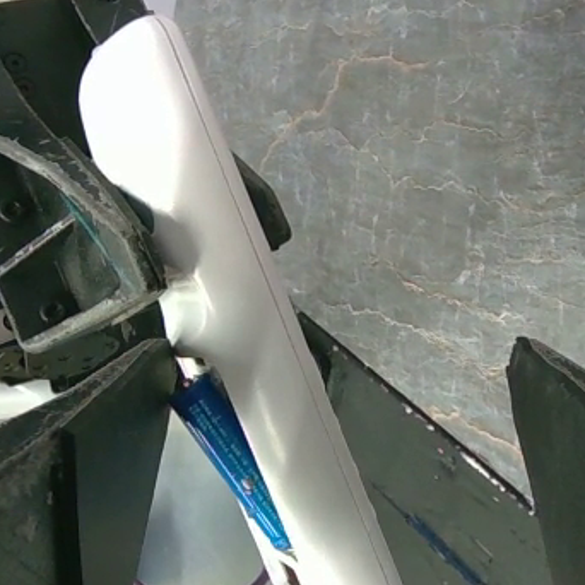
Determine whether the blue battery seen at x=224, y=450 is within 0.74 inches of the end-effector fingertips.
No.
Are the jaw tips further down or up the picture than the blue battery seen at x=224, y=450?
Up.
